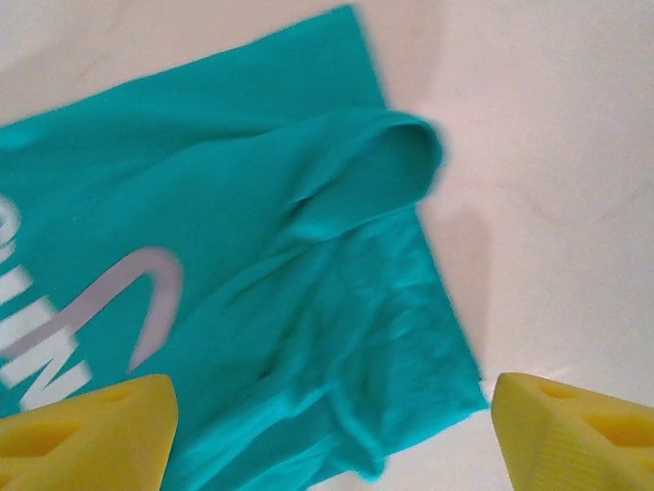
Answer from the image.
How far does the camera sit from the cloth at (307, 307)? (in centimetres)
19.8 centimetres

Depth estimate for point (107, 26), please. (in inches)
8.4 inches

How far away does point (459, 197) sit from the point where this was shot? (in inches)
8.7 inches

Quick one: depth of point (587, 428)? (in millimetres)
66 millimetres

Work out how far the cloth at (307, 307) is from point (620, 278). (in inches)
7.0 inches

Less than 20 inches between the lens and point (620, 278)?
yes

